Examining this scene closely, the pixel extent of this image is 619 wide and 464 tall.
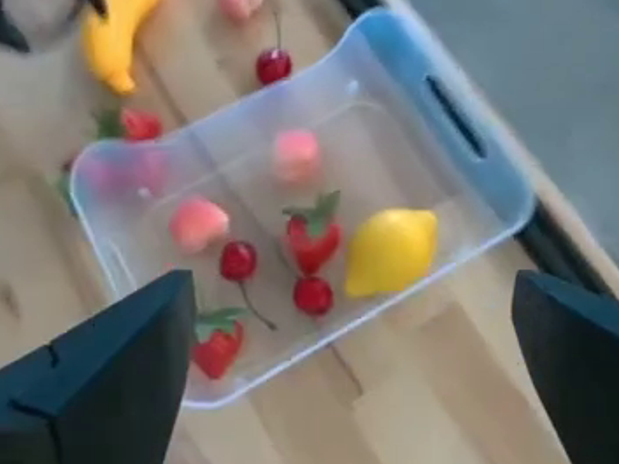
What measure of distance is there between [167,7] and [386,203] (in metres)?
0.206

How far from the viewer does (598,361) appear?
0.269 ft

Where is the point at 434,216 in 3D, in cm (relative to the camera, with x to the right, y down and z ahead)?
(6.9, -0.9, 31.6)

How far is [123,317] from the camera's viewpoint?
8.3 centimetres

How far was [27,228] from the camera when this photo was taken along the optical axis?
34.7cm

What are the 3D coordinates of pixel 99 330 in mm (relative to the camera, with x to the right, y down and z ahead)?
(-29, 13, 79)

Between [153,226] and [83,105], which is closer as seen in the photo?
[153,226]

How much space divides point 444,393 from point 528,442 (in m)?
0.052

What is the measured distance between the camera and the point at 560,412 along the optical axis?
93 millimetres

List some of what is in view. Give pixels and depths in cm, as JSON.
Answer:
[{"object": "tupperware", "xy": [449, 130], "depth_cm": 32.3}, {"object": "banana", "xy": [123, 14], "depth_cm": 35.7}, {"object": "oval lemon", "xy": [391, 251], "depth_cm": 30.1}]

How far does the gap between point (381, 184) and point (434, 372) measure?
11.4 centimetres

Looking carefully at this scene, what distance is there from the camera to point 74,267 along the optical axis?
1.118 feet

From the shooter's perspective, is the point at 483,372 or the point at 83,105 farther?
the point at 83,105

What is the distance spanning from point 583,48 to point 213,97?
119.7cm

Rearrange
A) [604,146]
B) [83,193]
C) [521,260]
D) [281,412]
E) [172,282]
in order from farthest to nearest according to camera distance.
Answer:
1. [604,146]
2. [521,260]
3. [281,412]
4. [83,193]
5. [172,282]

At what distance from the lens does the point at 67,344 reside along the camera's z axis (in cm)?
7.5

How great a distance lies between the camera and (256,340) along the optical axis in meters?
0.327

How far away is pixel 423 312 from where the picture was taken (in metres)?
0.335
